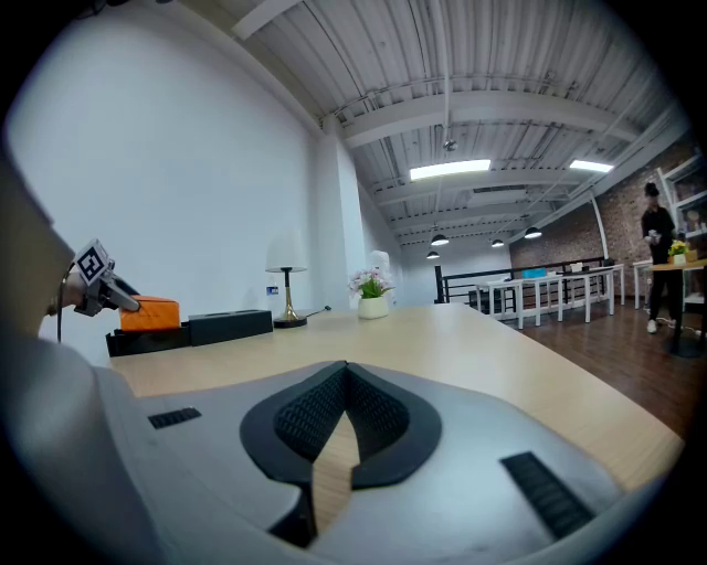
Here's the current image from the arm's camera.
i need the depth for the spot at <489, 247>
Measured from the camera, the spot at <489, 247> is 3.739 meters away.
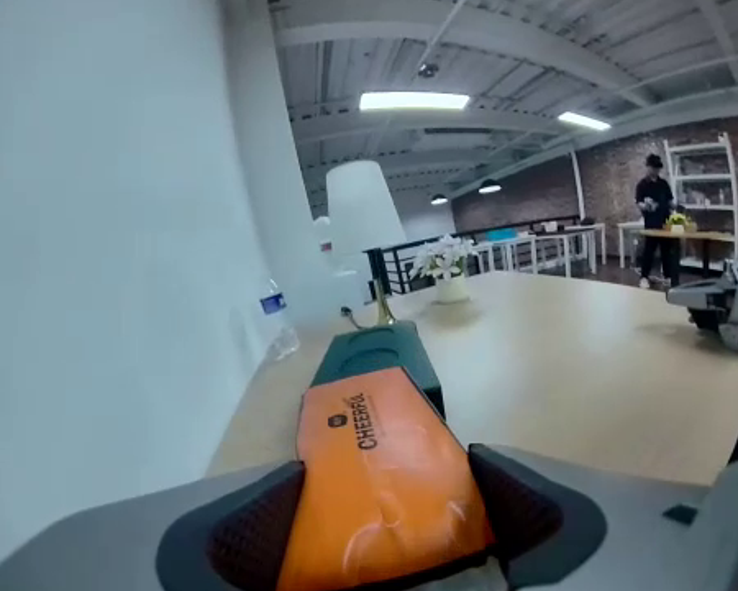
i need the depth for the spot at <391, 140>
Measured from the camera, the spot at <391, 140> is 3.818 meters away.
